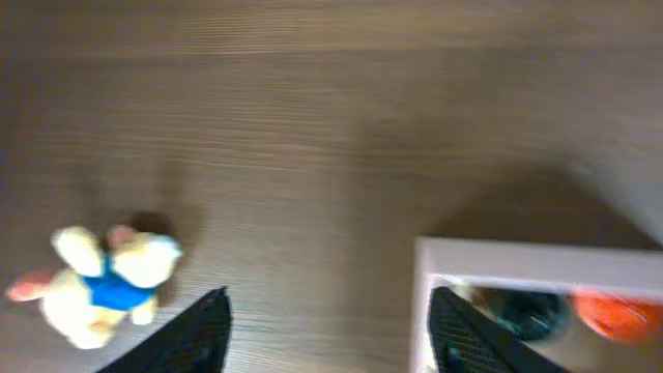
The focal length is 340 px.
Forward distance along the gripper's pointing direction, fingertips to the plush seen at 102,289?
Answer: 145 mm ahead.
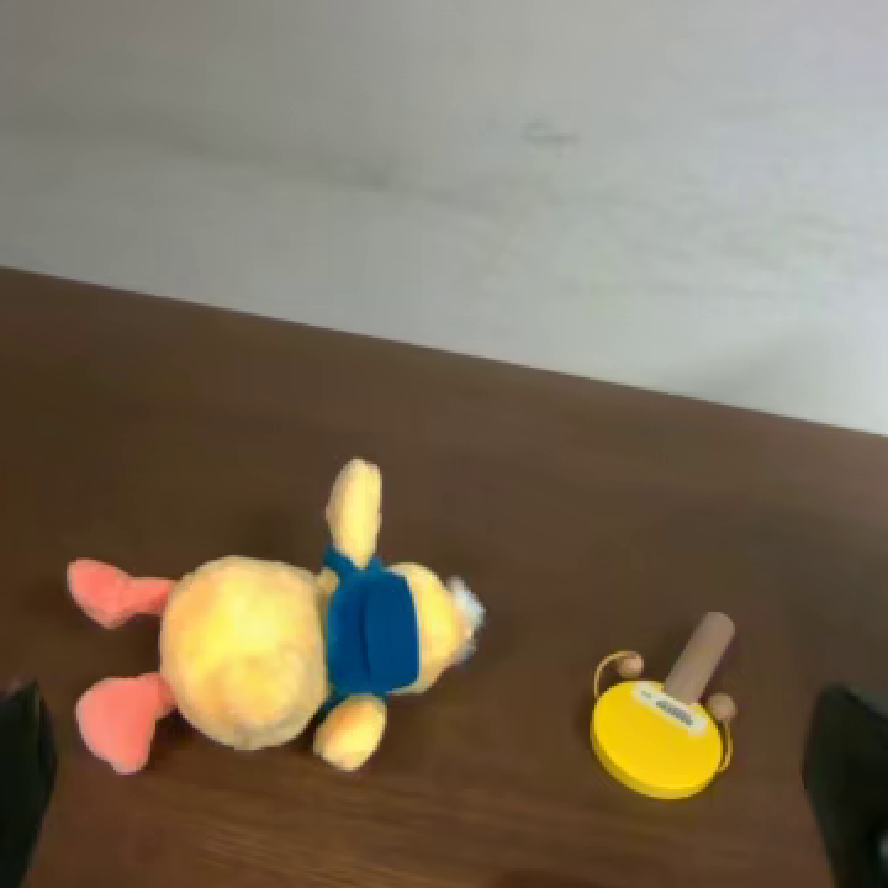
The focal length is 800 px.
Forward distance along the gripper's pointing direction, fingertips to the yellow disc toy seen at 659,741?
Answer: 158 mm ahead.
